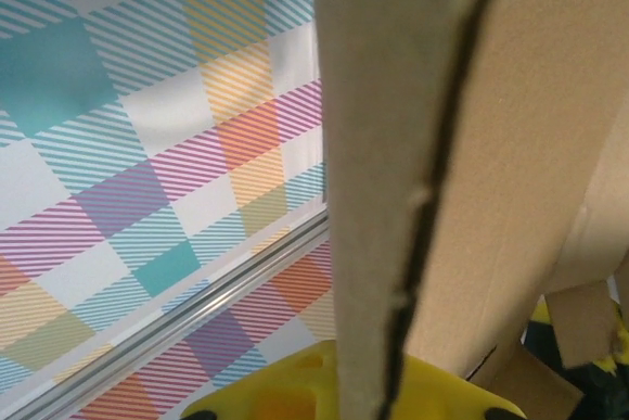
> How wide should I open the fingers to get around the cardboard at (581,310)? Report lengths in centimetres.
Around 4.4 centimetres, I'd say.
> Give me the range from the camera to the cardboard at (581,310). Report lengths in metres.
0.284 metres or so.
